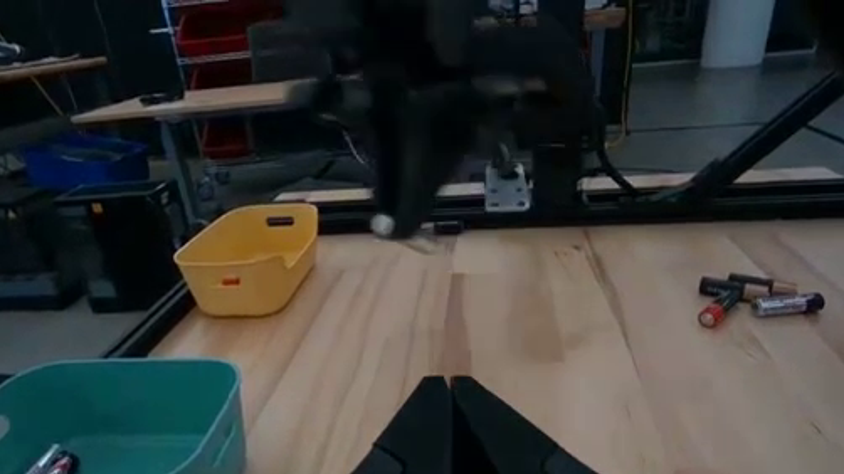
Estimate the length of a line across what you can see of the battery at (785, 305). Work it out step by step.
Actual span ≈ 5.3 cm
Opposite edges: (752, 308), (824, 302)
Span in the image = √((824 − 752)² + (308 − 302)²) = 72 px
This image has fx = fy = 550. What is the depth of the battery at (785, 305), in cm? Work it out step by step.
Distance from the camera = focal length × actual span / span in the image = 550 × 5.3 / 72 = 40.5 cm
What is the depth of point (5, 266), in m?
2.52
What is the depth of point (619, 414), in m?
0.34
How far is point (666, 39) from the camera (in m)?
4.99
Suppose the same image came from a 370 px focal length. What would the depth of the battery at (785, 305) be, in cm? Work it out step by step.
Distance from the camera = focal length × actual span / span in the image = 370 × 5.3 / 72 = 27.2 cm
